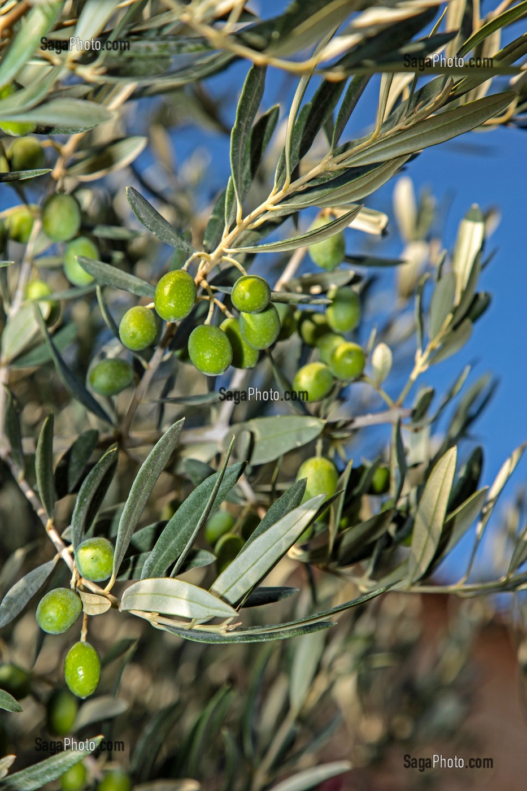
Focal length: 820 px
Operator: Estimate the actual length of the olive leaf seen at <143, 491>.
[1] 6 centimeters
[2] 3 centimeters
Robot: 1
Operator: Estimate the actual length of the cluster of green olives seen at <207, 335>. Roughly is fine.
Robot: 6 centimeters.
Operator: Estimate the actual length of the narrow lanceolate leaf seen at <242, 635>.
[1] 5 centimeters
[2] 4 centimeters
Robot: 1
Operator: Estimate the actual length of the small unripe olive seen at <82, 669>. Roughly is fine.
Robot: 2 centimeters.
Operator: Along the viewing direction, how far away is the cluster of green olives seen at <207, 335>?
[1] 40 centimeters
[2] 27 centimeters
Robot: 2
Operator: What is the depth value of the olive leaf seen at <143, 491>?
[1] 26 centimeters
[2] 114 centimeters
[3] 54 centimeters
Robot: 1
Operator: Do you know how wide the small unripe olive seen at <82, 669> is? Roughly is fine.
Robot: 1 centimeter.
